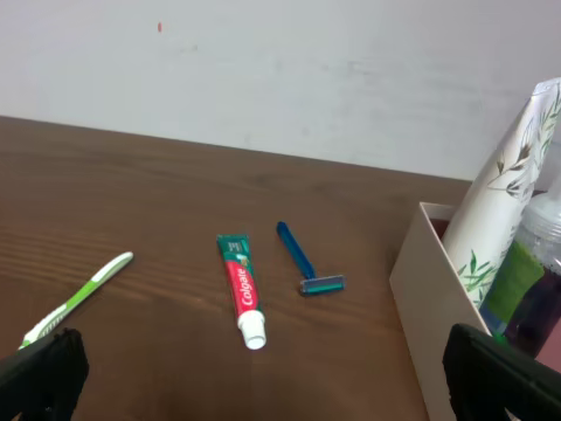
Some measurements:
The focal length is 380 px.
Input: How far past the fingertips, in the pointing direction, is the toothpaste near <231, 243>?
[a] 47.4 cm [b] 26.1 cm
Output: b
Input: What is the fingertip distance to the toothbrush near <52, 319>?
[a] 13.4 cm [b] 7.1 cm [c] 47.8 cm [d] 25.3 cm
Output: d
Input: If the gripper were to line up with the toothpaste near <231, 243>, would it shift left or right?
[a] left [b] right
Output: a
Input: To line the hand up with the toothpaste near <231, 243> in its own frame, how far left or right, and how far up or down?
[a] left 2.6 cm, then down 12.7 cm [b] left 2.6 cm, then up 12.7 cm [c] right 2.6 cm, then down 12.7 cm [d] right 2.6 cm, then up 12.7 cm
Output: a
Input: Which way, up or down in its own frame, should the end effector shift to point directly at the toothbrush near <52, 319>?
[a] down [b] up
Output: a
